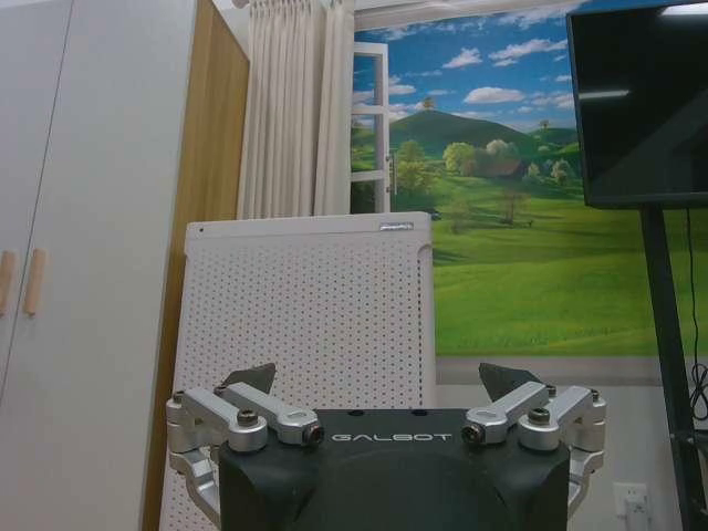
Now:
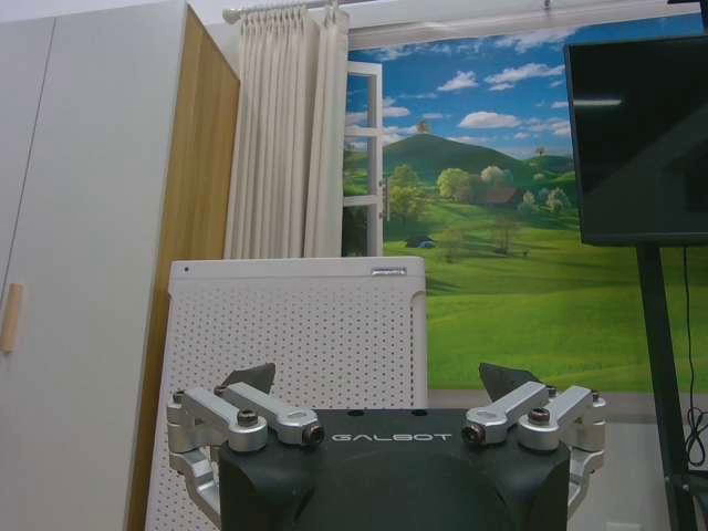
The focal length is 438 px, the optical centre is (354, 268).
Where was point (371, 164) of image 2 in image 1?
[378, 140]
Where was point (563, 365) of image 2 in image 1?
[569, 331]
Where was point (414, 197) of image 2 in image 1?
[420, 171]
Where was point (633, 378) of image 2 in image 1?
[639, 342]
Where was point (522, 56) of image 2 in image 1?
[526, 32]
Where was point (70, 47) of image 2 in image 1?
[87, 25]
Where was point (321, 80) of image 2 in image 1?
[328, 59]
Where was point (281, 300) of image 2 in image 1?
[293, 256]
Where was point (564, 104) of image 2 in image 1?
[567, 77]
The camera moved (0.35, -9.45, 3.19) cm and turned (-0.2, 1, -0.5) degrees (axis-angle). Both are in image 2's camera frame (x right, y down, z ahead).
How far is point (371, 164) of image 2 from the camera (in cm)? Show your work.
Match in image 1: (378, 140)
Lens distortion: small
With the camera's turn undone = (378, 140) rotated by (0.2, -1, 0.5) degrees = (371, 139)
Parallax in y = 139 - 164 = -25 px
Pixels from centre = 139 - 268 = -129 px
Depth = (focal length · move down - pixels from centre · move ahead) / parallax = (438 · (-9.45) - (-129) · 3.19) / (-25) = (-4139.1 - (-411.51)) / (-25) = -3727.59 / (-25) = 149.1 cm
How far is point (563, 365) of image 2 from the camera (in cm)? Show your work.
Match in image 1: (569, 331)
Lens distortion: small
With the camera's turn undone = (569, 331) rotated by (0.2, -1, 0.5) degrees = (559, 331)
Parallax in y = 331 - 365 = -34 px
Pixels from centre = 331 - 268 = 63 px
Depth = (focal length · move down - pixels from centre · move ahead) / parallax = (438 · (-9.45) - 63 · 3.19) / (-34) = (-4139.1 - 200.97) / (-34) = -4340.07 / (-34) = 127.6 cm
